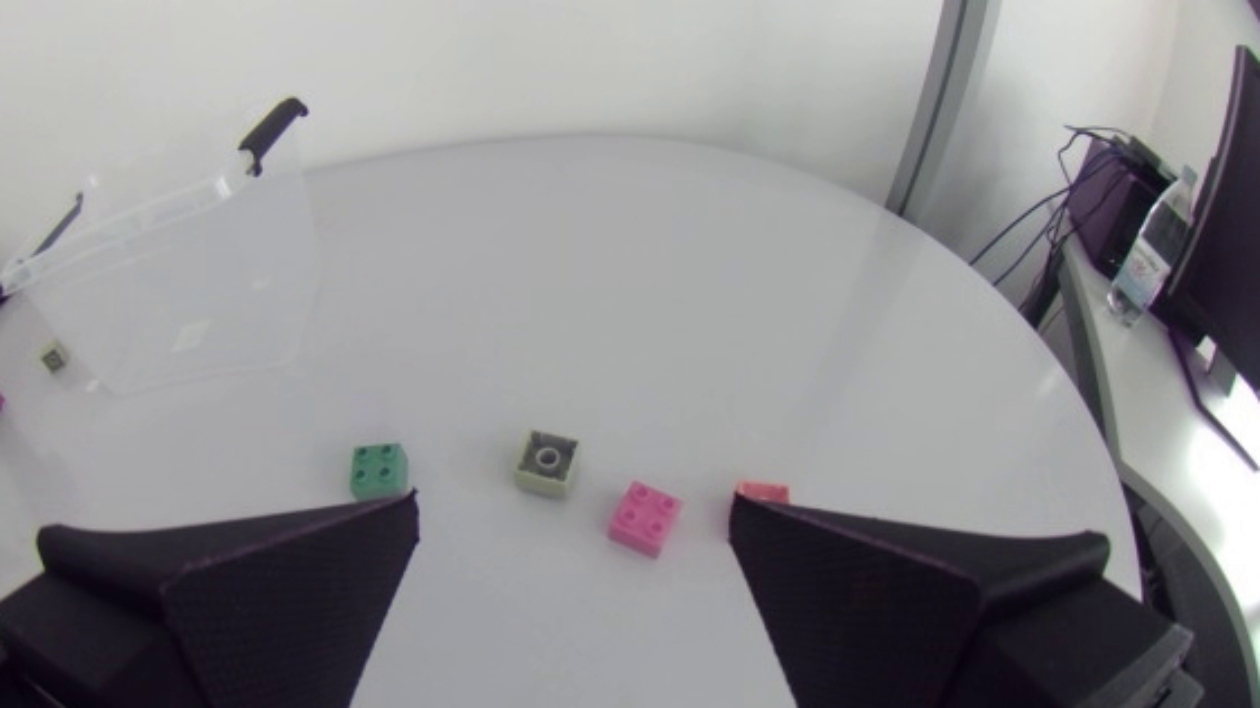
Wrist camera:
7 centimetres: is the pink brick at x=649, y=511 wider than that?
No.
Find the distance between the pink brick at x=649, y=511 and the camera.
That's 27.3 centimetres.
